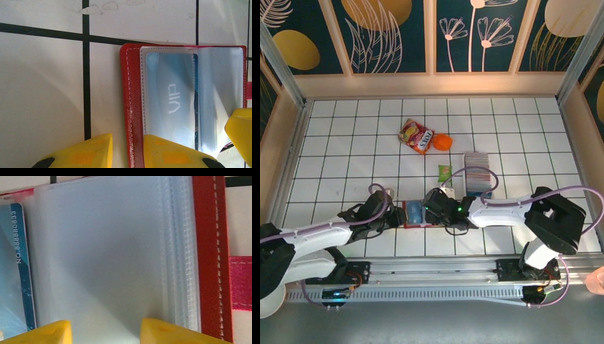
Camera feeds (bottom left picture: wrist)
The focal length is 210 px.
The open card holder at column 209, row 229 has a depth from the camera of 3 in.
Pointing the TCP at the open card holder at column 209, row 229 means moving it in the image up.
